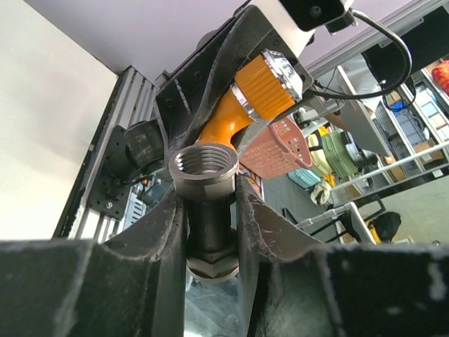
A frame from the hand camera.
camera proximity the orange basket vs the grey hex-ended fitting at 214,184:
The grey hex-ended fitting
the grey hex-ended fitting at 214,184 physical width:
2.2cm
